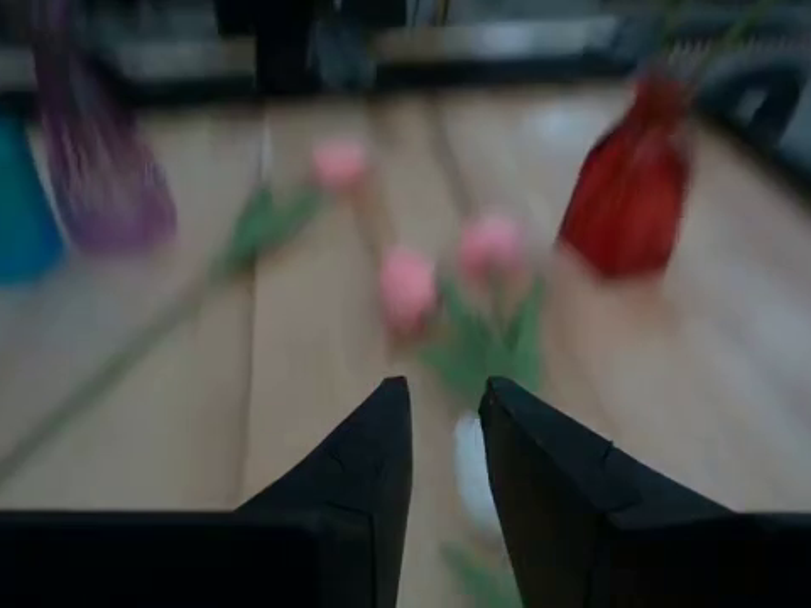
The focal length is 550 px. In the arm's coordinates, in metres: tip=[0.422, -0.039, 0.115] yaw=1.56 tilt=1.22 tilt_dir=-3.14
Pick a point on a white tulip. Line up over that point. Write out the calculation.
White tulip: pixel (472, 473)
Going straight down, the gripper lands: below the picture
Error right in the picture ≈ 0.017 m
Error up in the picture ≈ 0.060 m
Picture right, in the arm's axes = (cos(yaw), sin(yaw)) = (cos(1.56), sin(1.56)) = (0.011, 1.000)
Picture up, in the arm's axes = (-sin(yaw), cos(yaw)) = (-1.000, 0.011)
Move = error right · picture right + error up · picture up = 0.017 · (0.011, 1.000) + 0.060 · (-1.000, 0.011) = (-0.060, 0.018) m
Goal = tip + move = (0.422, -0.039) + (-0.060, 0.018) = (0.362, -0.021) m
Length of the move = √((-0.060)² + 0.018²) = 0.063 m
Already lined up (within 0.02 m)? 0.063 ≥ 0.02, so no
